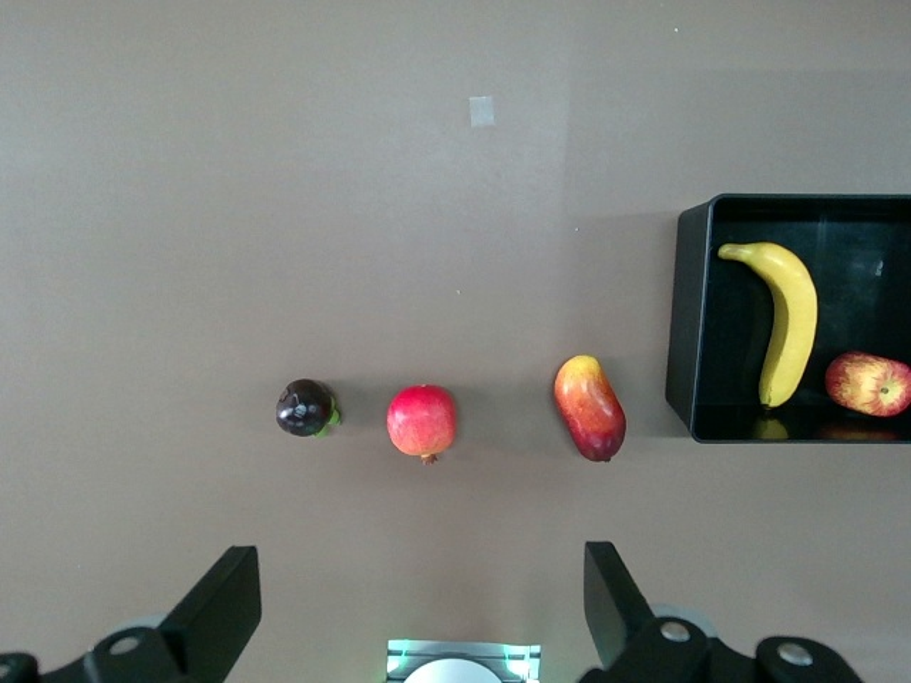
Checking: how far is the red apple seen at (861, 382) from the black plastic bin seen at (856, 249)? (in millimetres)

148 mm.

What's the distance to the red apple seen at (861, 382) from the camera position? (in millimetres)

579 mm.

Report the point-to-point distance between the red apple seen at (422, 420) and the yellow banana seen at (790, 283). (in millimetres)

416 mm.

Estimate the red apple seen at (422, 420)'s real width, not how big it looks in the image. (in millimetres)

72 mm.

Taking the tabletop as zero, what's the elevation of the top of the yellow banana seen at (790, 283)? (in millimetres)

40 mm.

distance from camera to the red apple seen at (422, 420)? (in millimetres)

583 mm.

